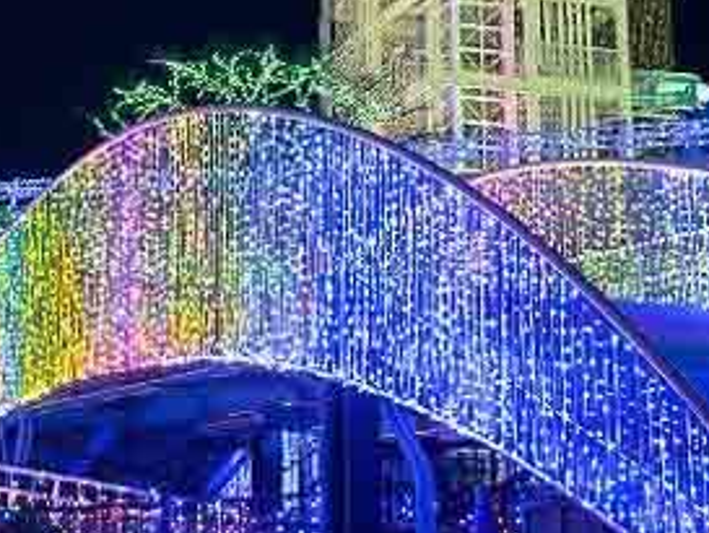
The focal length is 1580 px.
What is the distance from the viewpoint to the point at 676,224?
14.6 m

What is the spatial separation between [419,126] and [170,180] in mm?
27088

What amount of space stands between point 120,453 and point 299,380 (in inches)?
336

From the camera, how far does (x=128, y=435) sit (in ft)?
78.7

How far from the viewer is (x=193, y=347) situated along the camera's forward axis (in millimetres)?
15304

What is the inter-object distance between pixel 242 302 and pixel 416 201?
2769mm

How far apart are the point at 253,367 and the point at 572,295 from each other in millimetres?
5060

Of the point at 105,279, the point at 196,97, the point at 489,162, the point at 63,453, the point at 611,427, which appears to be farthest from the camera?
the point at 196,97

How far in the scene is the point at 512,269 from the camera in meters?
11.3

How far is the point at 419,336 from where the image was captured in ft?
39.9

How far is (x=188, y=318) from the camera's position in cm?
1544

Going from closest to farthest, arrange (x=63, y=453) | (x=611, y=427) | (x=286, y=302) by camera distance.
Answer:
(x=611, y=427), (x=286, y=302), (x=63, y=453)

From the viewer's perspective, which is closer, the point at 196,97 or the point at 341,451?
the point at 341,451

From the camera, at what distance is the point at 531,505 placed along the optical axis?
12.6m

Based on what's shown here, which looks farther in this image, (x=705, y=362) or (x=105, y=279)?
(x=105, y=279)

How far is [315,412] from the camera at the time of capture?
2057 cm

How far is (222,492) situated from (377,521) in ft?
38.7

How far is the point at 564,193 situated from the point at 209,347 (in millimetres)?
3771

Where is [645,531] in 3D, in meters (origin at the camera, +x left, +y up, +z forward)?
(-1.74, -1.58, 9.86)

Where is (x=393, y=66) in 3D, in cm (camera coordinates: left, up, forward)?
(-111, 568, 4505)

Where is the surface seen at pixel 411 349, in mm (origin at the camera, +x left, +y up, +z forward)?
(-429, -629, 12231)

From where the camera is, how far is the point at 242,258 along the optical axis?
1460 centimetres

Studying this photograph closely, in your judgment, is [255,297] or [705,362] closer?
[705,362]
